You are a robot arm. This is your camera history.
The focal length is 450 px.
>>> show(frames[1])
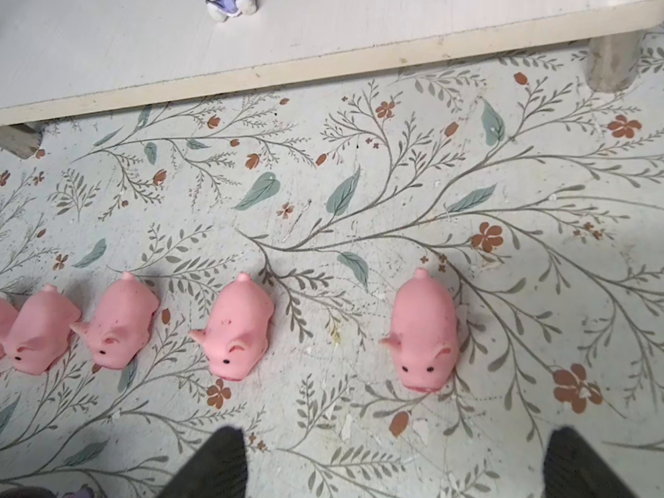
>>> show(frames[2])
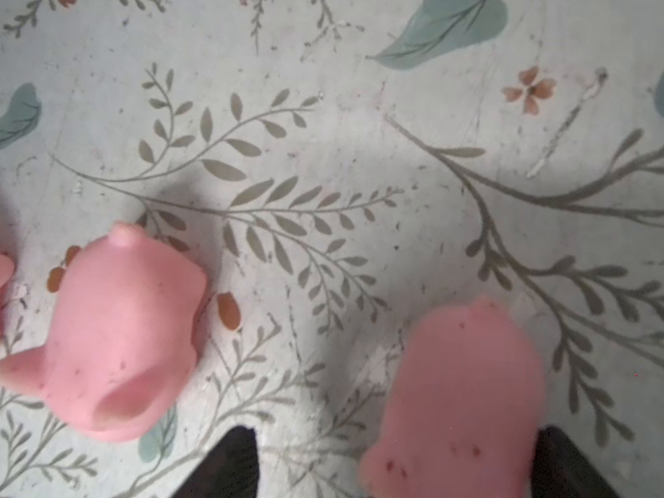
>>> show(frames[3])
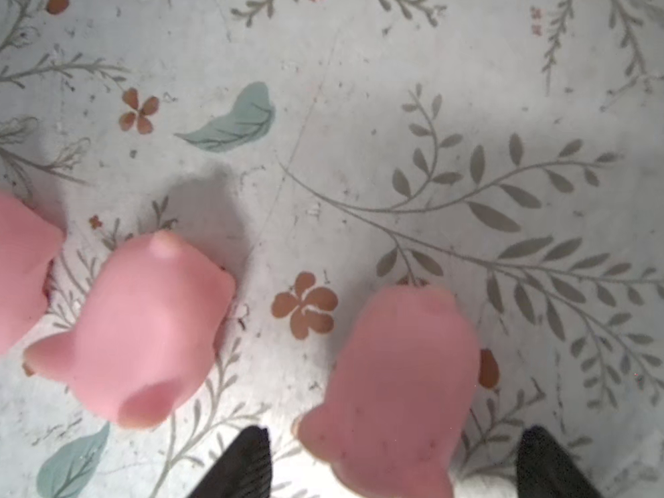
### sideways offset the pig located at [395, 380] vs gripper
0.001 m to the right, roughly.

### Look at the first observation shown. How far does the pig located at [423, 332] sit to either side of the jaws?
About 0.014 m to the right, I think.

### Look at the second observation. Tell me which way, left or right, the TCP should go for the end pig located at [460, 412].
Right for the end pig located at [460, 412].

